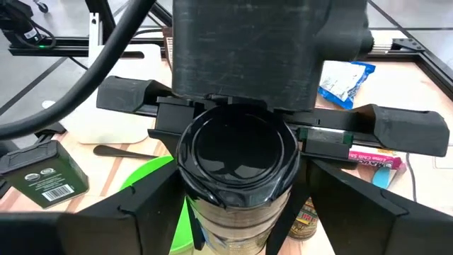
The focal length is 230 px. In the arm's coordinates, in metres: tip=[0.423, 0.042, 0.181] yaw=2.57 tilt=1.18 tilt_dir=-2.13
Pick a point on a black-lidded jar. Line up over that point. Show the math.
Black-lidded jar: at (238, 156)
Going straight down, the gripper lands at: (249, 167)
Gap right in the image ≈ -0.005 m
Gap up in the image ≈ -0.014 m (measured parallel to the ground, though from here the point appears above the landing spot)
Image right, in the arm's axes = (cos(yaw), sin(yaw)) = (cos(2.57), sin(2.57)) = (-0.841, 0.541)
Image up, in the arm's axes = (-sin(yaw), cos(yaw)) = (-0.541, -0.841)
Move = gap right × image right + gap up × image up = -0.005 × (-0.841, 0.541) + (-0.014) × (-0.541, -0.841) = (0.012, 0.009) m
New position = tip + move = (0.423, 0.042) + (0.012, 0.009) = (0.435, 0.051) m
Distance to move = √(0.012² + 0.009²) = 0.015 m
Lined up to begin with (within 0.02 m)? 0.015 < 0.02, so yes
